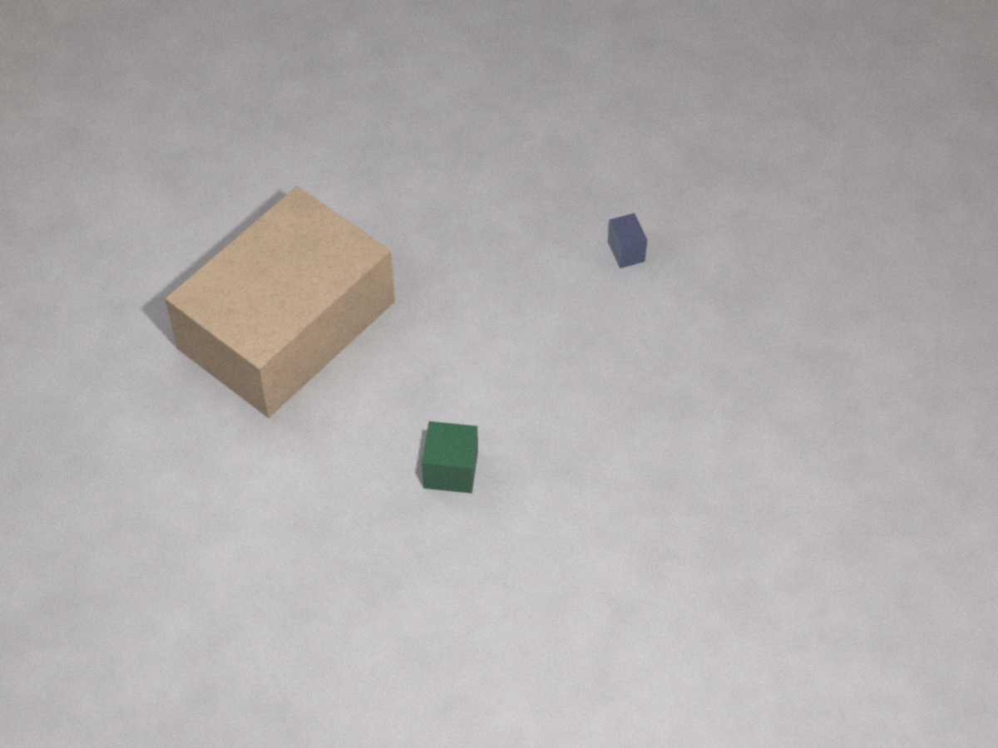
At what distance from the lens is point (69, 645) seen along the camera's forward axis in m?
1.83

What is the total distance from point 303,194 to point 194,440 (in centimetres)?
29.4

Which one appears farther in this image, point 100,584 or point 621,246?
point 621,246

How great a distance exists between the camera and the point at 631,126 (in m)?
2.21

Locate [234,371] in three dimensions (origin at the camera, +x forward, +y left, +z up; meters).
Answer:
(1.953, 0.278, 0.003)

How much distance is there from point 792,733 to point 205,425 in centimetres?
68.6

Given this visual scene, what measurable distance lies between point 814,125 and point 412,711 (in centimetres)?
87.3

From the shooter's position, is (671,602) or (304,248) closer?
(671,602)

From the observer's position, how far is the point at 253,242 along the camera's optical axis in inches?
78.37

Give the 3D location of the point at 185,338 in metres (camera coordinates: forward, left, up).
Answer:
(1.987, 0.334, 0.038)

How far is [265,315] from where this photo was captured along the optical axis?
1937 mm

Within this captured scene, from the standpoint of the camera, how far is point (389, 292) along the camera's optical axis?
2.04 meters

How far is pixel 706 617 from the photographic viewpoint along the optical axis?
184.9 cm

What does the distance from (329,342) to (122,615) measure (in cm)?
36.3

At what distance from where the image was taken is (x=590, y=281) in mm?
2079

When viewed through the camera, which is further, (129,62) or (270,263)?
(129,62)

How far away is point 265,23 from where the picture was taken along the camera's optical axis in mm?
2299
